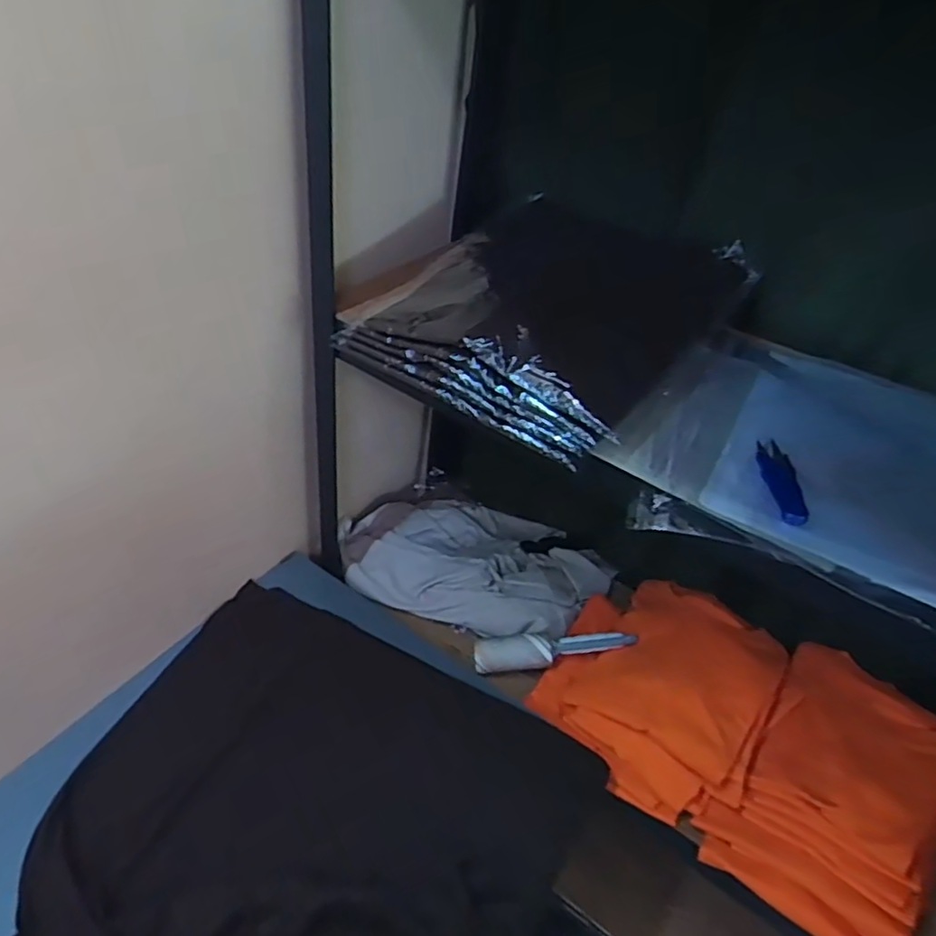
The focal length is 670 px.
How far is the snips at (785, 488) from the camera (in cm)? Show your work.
Edge pixels: (759, 440), (801, 526)
True span ≈ 7.6 cm
Span in the image = √((801 - 759)² + (526 - 440)²) = 96 px
Depth = focal length × true span / span in the image = 670 × 7.6 / 96 = 53.0 cm
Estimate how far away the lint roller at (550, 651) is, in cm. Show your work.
Edge pixels: (472, 657), (636, 642)
True span ≈ 22.5 cm
Span in the image = √((636 - 472)² + (657 - 642)²) = 165 px
Depth = focal length × true span / span in the image = 670 × 22.5 / 165 = 91.4 cm
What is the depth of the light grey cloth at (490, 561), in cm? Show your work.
Edge pixels: (343, 528), (584, 604)
True span ≈ 40.1 cm
Span in the image = √((584 - 343)² + (604 - 528)²) = 253 px
Depth = focal length × true span / span in the image = 670 × 40.1 / 253 = 106.2 cm
